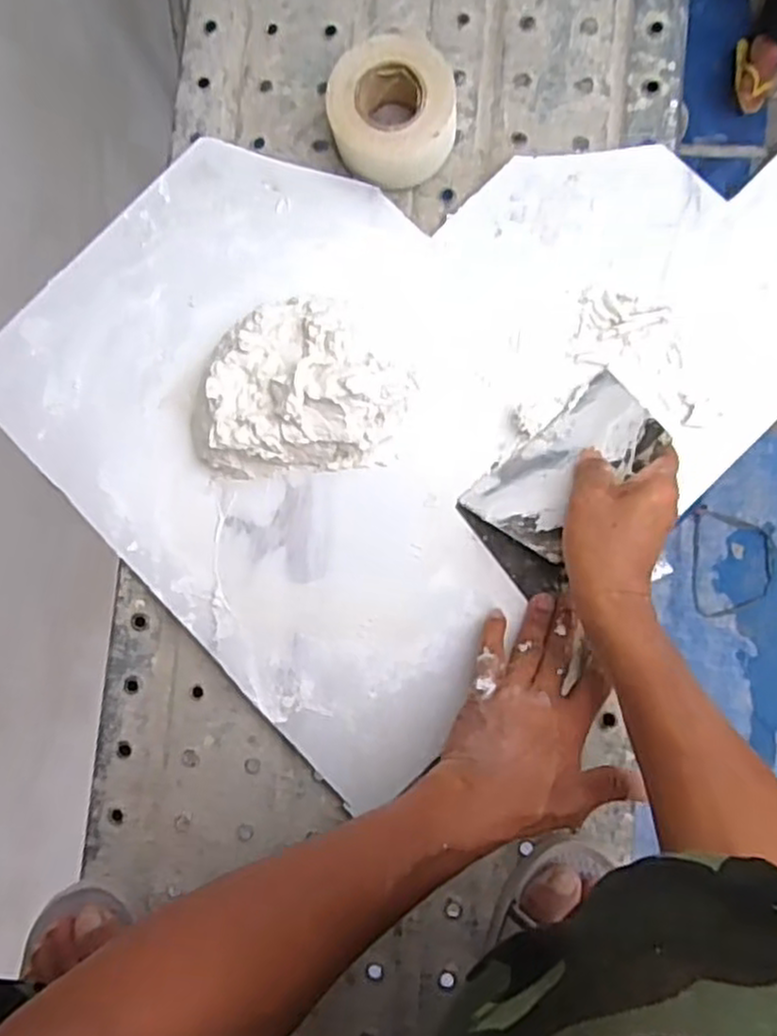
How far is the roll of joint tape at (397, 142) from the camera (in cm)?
60.1
